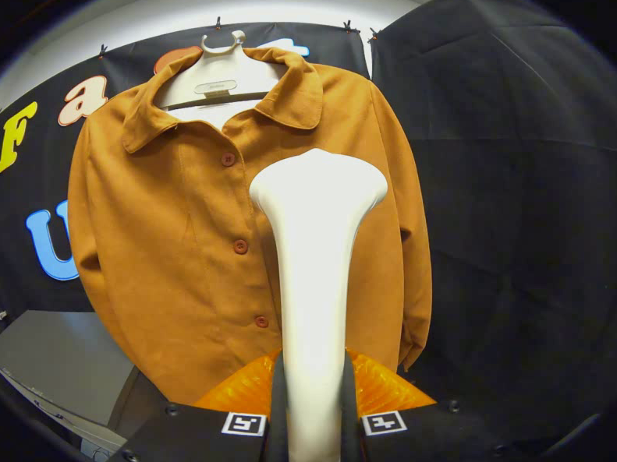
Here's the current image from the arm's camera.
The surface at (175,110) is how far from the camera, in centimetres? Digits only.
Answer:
23.4
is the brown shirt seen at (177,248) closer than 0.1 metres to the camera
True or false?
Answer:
false
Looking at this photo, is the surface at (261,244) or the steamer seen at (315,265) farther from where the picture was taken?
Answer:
surface at (261,244)
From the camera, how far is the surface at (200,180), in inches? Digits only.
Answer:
9.3
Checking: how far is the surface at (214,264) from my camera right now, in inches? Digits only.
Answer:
9.9
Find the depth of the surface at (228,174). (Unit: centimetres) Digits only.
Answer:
24.2
